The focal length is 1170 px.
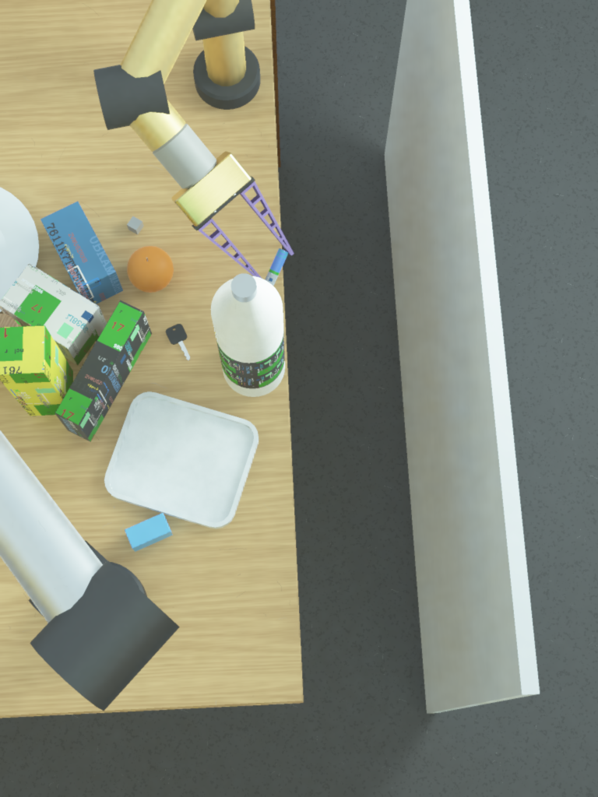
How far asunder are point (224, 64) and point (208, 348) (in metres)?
0.410

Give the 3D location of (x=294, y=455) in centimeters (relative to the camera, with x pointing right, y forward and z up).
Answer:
(-0.9, 245.0, -11.9)

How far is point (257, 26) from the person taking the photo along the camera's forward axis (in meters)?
1.813

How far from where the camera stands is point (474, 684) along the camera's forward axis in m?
1.668

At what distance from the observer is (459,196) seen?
5.240ft

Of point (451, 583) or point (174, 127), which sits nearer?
point (174, 127)

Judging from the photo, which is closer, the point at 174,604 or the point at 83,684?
the point at 83,684

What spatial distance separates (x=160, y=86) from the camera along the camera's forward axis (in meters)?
1.461

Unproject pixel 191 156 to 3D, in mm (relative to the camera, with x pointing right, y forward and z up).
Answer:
(-137, 1504, 310)

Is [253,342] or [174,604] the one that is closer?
[253,342]

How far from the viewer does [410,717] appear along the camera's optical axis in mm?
2303

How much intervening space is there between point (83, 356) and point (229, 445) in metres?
0.245

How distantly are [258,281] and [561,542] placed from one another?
1221mm

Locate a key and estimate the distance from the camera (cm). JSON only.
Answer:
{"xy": [177, 337], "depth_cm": 166.8}

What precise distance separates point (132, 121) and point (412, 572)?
1.223 metres

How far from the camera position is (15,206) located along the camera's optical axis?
5.623ft

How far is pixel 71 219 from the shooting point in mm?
1643

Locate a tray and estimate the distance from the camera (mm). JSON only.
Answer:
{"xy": [181, 460], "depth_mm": 1618}

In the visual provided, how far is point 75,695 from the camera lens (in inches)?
60.38
